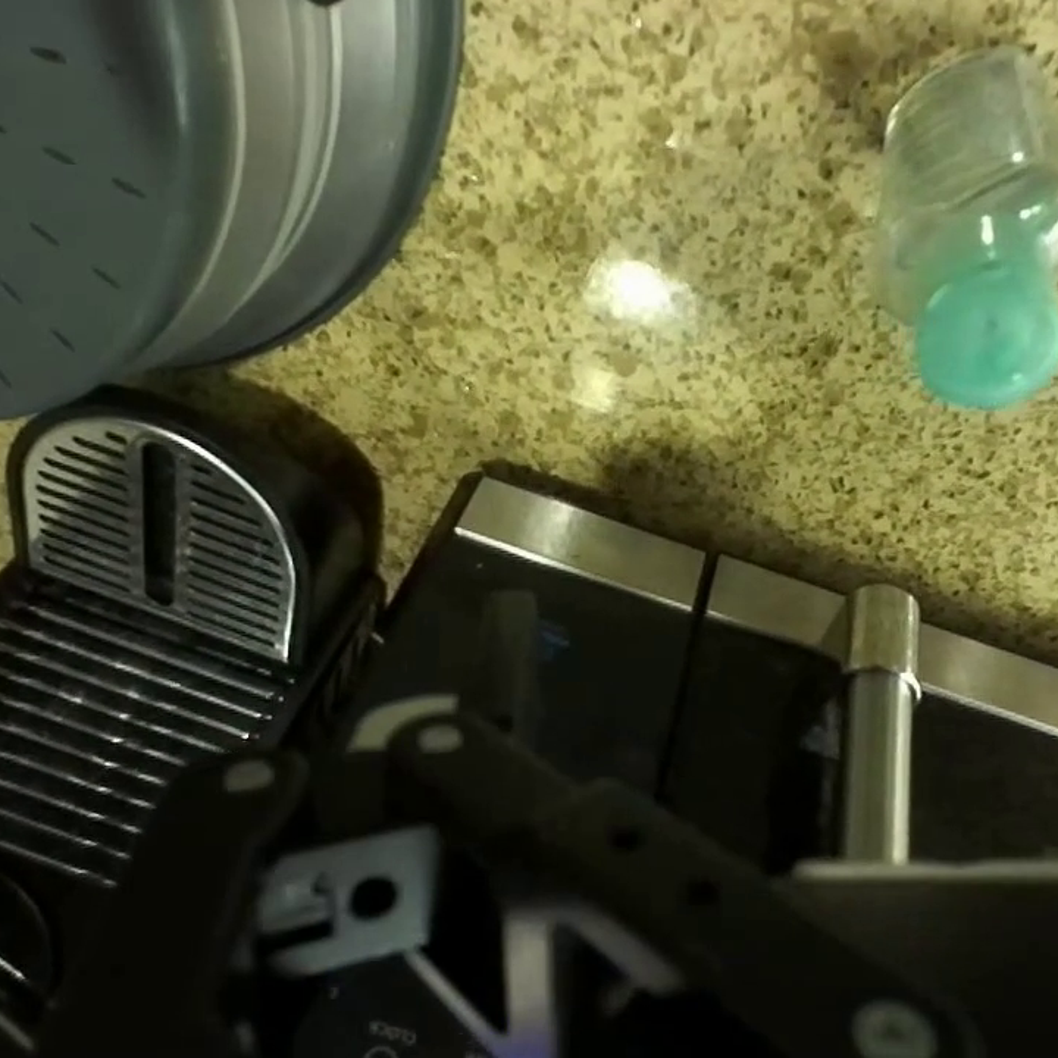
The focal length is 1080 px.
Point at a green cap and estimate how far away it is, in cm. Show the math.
Location: (989, 328)
Edges: (971, 252), (1003, 406)
Span in the image = sqrt((1003 - 971)**2 + (406 - 252)**2) = 157 px
Physical span ~ 2.5 cm
Distance from the camera = focal length * physical span / span in the image = 1080 * 2.5 / 157 = 17.2 cm
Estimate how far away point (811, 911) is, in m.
0.086
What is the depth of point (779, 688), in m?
0.290
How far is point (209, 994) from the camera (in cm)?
8.0
